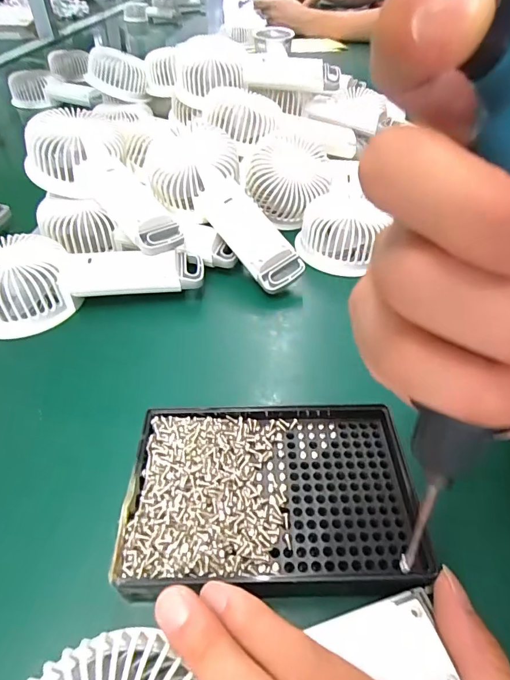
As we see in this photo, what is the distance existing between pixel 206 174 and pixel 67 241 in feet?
0.421

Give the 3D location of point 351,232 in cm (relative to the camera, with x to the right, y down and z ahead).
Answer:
(8.2, -9.1, 35.0)

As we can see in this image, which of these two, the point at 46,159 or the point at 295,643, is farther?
the point at 46,159

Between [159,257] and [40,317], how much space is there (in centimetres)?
9.8

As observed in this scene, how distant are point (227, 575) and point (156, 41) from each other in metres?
1.446

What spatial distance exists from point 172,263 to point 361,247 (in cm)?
15.9

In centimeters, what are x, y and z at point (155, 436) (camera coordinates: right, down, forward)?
(-5.4, 5.2, 22.3)

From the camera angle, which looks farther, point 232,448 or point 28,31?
point 28,31

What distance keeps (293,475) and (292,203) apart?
0.261 m

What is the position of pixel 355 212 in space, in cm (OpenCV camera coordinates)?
(8.6, -10.9, 35.2)

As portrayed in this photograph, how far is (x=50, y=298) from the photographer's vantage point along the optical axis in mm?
303

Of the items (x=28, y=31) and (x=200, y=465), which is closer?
(x=200, y=465)

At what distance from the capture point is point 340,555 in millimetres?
187

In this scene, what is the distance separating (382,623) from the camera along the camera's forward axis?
162mm

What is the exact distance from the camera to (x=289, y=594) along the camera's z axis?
17.5 cm

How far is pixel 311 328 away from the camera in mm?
321

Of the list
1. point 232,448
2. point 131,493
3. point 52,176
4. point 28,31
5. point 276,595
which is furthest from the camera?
point 28,31

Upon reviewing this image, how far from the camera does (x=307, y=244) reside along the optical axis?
0.368 m

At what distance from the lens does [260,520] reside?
0.196 meters

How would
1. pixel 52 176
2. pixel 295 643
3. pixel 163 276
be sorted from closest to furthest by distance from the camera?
pixel 295 643 → pixel 163 276 → pixel 52 176

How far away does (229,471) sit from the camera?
0.211m

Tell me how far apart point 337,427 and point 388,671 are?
0.110 metres

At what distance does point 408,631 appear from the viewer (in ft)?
0.522
